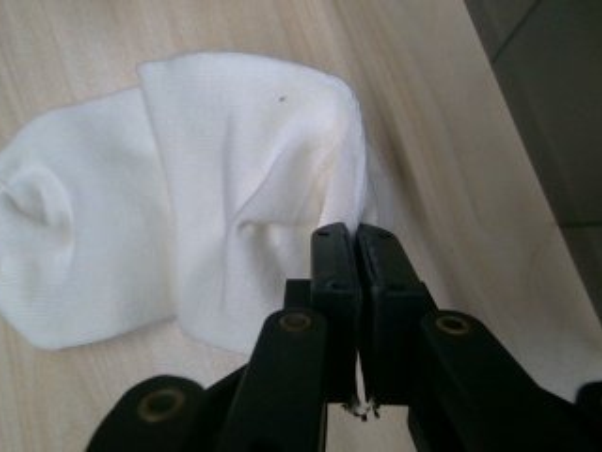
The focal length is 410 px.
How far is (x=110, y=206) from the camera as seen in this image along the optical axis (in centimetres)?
13.9

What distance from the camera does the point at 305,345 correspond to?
6.3 cm

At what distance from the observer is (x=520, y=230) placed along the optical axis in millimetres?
135

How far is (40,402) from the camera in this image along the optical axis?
0.483ft

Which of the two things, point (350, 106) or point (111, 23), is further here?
point (111, 23)

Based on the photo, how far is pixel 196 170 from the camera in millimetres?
121

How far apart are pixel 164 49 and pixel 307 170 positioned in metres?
0.077

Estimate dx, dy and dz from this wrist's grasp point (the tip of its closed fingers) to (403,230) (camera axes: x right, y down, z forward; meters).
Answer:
(0.024, -0.005, 0.026)

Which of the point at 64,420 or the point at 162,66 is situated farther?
the point at 64,420

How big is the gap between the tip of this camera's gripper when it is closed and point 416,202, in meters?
0.041

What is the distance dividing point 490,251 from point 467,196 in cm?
2.0

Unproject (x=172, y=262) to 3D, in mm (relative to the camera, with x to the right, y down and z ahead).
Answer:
(-40, 11, 128)

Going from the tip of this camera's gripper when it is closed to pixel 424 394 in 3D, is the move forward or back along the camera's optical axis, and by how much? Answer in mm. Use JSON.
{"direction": "back", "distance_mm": 43}

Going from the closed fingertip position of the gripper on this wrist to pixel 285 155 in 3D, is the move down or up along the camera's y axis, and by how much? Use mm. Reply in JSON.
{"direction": "up", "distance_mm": 26}

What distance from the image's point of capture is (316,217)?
0.123 metres

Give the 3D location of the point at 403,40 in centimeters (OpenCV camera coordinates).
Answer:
(3.6, -6.5, 14.1)

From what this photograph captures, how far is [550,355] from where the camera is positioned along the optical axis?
133 millimetres

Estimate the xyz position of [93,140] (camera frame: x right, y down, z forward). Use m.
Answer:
(-0.072, -0.030, 0.142)

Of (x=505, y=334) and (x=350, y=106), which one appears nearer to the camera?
(x=350, y=106)

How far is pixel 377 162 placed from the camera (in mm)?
138

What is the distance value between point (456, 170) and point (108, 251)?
0.394 feet

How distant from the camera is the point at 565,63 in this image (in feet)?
0.318

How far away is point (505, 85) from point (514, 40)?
18 mm

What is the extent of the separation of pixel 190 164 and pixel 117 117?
0.040 m

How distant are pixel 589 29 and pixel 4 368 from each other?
0.663 feet
